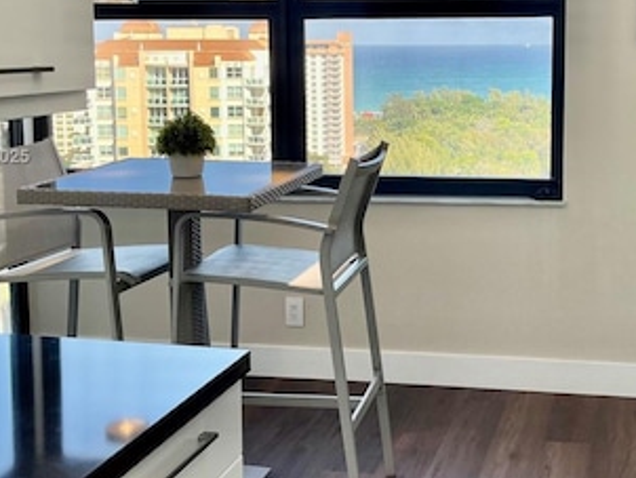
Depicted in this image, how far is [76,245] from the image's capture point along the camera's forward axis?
4002 millimetres

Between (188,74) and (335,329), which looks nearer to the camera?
(335,329)

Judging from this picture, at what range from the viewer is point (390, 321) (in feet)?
13.4

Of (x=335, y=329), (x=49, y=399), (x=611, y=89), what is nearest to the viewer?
(x=49, y=399)

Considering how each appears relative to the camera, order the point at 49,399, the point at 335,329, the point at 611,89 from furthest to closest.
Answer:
the point at 611,89
the point at 335,329
the point at 49,399

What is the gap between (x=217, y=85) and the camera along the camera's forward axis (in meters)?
4.21

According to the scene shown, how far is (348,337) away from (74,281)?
1.21 m

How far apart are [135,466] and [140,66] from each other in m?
3.19

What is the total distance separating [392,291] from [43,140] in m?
1.62

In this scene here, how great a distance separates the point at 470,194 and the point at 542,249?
371 mm

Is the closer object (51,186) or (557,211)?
(51,186)

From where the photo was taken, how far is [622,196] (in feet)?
12.1

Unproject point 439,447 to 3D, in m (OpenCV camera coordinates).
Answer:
(0.44, 0.75, 3.48)

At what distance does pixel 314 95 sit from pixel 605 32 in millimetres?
1252

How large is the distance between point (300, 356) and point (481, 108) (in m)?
1.34

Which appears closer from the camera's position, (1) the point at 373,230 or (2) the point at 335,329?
(2) the point at 335,329

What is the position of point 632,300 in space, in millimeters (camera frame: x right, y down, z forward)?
(1269, 250, 3762)

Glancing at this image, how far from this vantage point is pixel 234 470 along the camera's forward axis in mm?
1681

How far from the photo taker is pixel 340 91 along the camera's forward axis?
405 cm

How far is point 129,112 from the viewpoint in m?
4.37

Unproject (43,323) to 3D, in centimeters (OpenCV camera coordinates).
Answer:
(-124, 38, 460)

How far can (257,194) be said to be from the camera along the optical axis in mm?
2796

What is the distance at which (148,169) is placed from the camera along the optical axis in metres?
3.41
